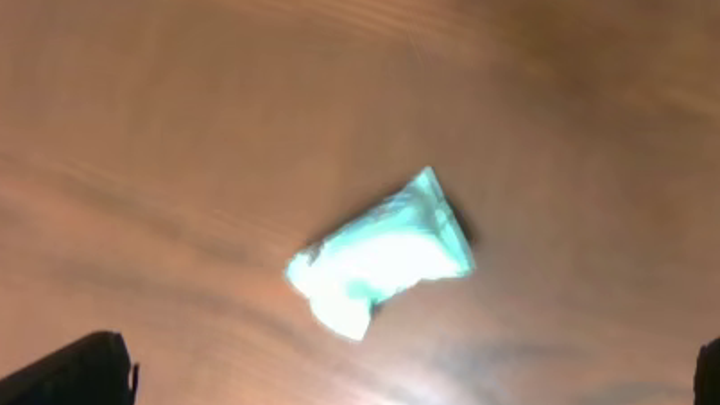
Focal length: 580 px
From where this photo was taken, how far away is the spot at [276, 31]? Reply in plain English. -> Approximately 48.0cm.
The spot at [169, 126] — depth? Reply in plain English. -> The depth is 49.6cm.
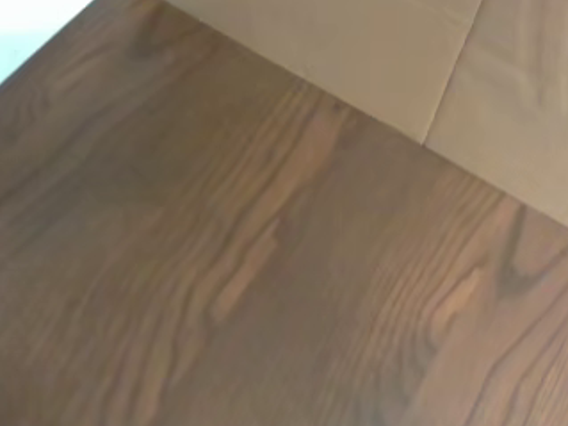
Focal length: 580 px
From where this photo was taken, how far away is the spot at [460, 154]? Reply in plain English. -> Approximately 57.7cm.
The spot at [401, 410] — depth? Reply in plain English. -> The depth is 49.5cm.
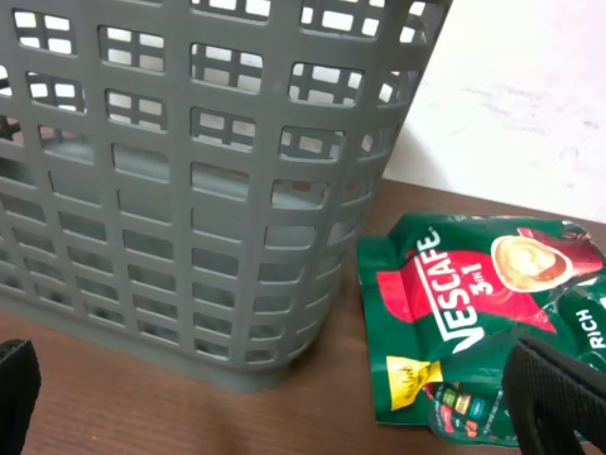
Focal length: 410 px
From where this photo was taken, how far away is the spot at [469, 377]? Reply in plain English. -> Approximately 24.6cm.
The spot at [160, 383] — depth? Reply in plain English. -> The depth is 26.6cm.
